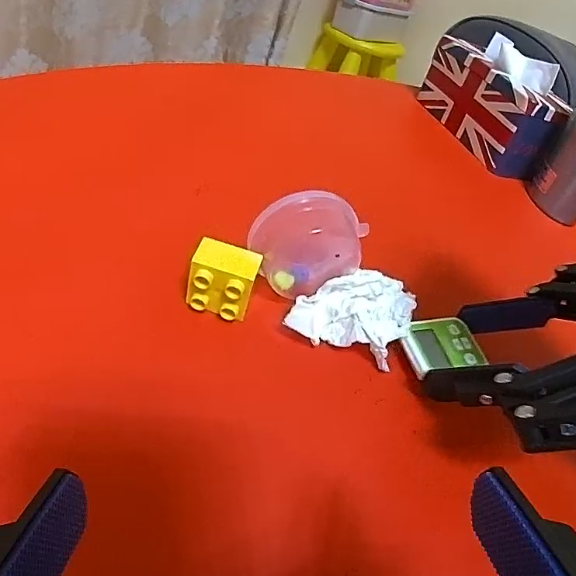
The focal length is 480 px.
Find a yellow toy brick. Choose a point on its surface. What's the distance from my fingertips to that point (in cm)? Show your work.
Where the fingertips would meet: at (278, 469), depth ≈ 13.1 cm
Yellow toy brick: at (224, 272), depth ≈ 22.1 cm
Forward = object depth - fingertip depth = 22.1 - 13.1 = 9.0 cm
Right of the fingertips ≈ -2.5 cm
Down from the fingertips ≈ -6.9 cm
Total distance = √(forward² + right² + down²) = √(9.0² + (-2.5)² + (-6.9)²) = 11.6 cm
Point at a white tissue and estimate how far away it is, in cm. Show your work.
Location: (366, 307)
Opposite edges: (311, 295), (408, 332)
Apparent size = √((408 - 311)² + (332 - 295)²) = 104 px
True size ≈ 5.4 cm
Distance from the camera = focal length × true size / apparent size = 480 × 5.4 / 104 = 24.9 cm
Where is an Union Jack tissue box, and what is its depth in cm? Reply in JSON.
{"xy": [504, 122], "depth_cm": 40.4}
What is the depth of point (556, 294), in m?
0.226
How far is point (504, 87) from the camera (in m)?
0.391
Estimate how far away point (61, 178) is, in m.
0.282
